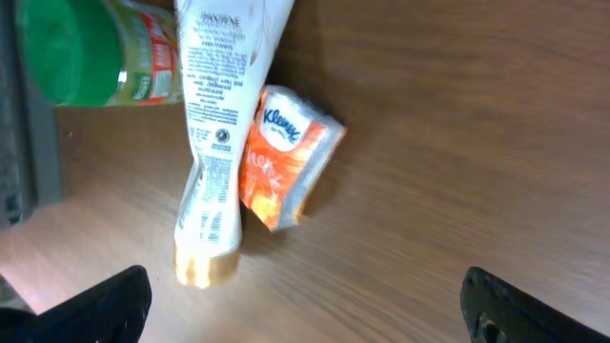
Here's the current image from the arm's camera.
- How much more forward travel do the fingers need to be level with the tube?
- 117 mm.
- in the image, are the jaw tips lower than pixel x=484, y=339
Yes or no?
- No.
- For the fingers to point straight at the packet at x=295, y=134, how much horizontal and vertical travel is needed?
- Left by 4 mm; up by 19 mm.
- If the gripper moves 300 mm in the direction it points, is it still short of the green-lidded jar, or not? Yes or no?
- No.
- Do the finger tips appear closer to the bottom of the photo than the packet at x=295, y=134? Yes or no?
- Yes.
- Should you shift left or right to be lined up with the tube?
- Left.
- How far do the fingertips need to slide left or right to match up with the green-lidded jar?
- Left by 111 mm.
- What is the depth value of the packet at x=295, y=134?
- 169 mm.
